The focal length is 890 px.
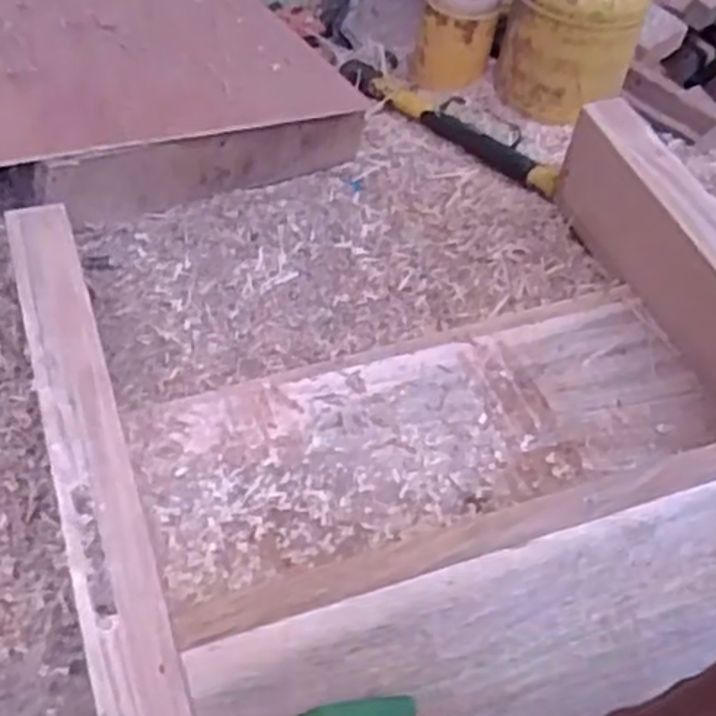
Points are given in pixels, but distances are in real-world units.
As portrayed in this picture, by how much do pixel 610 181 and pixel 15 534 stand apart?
0.628 m

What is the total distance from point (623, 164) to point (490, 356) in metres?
0.235

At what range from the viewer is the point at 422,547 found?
0.576 metres

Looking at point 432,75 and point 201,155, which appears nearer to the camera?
point 201,155

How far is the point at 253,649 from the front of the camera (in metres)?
0.526

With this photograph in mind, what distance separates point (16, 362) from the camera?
2.281 ft

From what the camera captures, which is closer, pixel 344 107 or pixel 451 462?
pixel 451 462

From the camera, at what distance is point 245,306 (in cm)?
83.6

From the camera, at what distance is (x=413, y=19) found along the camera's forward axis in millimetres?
1169

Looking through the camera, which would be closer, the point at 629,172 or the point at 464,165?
the point at 629,172

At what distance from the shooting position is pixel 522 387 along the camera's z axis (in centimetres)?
79.8

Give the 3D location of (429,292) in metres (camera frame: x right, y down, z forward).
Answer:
(0.073, -0.067, 0.898)

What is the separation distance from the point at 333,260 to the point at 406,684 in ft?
1.548

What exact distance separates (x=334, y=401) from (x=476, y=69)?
0.562m

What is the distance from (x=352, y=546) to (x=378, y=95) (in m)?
0.625

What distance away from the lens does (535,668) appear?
53.1 cm

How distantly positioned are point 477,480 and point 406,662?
0.227m

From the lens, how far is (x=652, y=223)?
84.6cm

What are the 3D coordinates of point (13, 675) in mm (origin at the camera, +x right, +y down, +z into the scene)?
(-244, 225, 635)

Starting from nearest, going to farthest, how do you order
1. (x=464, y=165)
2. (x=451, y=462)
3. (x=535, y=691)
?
1. (x=535, y=691)
2. (x=451, y=462)
3. (x=464, y=165)

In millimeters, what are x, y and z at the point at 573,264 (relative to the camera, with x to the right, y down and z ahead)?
(230, -100, 941)

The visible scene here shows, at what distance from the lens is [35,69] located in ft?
2.648

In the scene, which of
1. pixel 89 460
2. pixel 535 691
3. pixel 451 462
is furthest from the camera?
pixel 451 462
